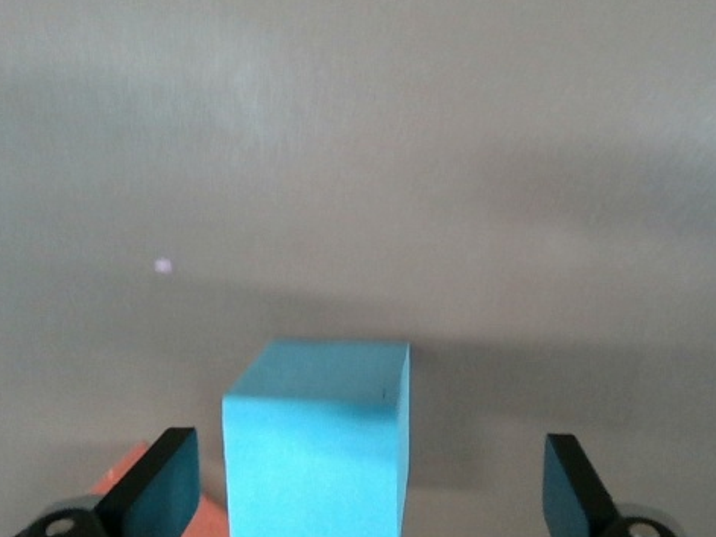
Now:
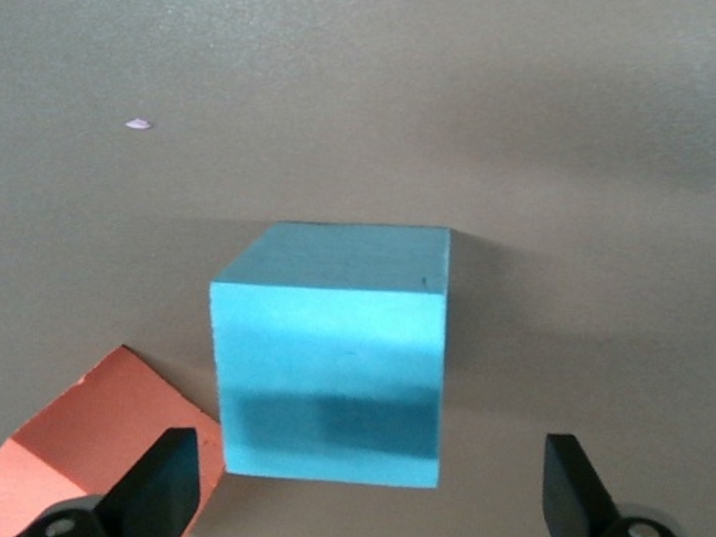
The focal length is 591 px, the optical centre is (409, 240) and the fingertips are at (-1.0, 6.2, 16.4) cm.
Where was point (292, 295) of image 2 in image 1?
[283, 406]
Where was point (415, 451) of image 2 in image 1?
[379, 531]
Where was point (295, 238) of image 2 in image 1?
[287, 356]
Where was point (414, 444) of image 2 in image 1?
[378, 526]
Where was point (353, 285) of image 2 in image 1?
[329, 396]
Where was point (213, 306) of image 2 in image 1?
[224, 415]
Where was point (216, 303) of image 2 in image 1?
[226, 413]
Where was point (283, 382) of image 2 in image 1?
[276, 477]
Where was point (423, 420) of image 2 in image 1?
[385, 506]
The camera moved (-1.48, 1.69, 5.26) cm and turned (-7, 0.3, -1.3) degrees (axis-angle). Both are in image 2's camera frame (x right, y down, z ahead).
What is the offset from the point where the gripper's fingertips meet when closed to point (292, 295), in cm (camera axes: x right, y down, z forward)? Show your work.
In image 1: (283, 406)
Lens distortion: small
Without the rotation = (283, 406) rotated by (7, -0.3, 1.3) degrees = (280, 328)
Shift in y = 328 - 295 = 33 px
Pixels from centre = 328 - 240 = 88 px
Depth = (focal length * move down - pixels from centre * move ahead) / shift = (591 * 1.69 - 88 * 5.26) / 33 = (998.79 - 462.88) / 33 = 535.91 / 33 = 16.2 cm
Right of the camera = (x - centre x) * depth / focal length = (292 - 409) * 16.2 / 591 = -3.2 cm
Down from the camera = (y - centre y) * depth / focal length = (295 - 240) * 16.2 / 591 = 1.5 cm
From the fingertips = (right, down, depth) - fingertips = (-3.2, 1.5, 16.2) - (-1.0, 6.2, 16.4) = (-2.2, -4.7, -0.2) cm
Would the fingertips close on that exact spot? no
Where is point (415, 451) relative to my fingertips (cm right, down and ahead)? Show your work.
In image 1: (379, 531)
Lens distortion: small
Without the rotation = (379, 531) rotated by (7, -0.3, 1.3) degrees = (372, 445)
Shift in x = 372 - 415 = -43 px
Pixels from centre = 372 - 409 = -37 px
Depth = (focal length * move right - pixels from centre * move ahead) / shift = (591 * (-1.48) - (-37) * 5.26) / (-43) = (-874.68 - (-194.62)) / (-43) = -680.06 / (-43) = 15.8 cm
Right of the camera = (x - centre x) * depth / focal length = (415 - 409) * 15.8 / 591 = 0.2 cm
Down from the camera = (y - centre y) * depth / focal length = (451 - 240) * 15.8 / 591 = 5.6 cm
From the fingertips = (right, down, depth) - fingertips = (0.2, 5.6, 15.8) - (-1.0, 6.2, 16.4) = (1.2, -0.6, -0.6) cm
Would the fingertips close on that exact spot? yes
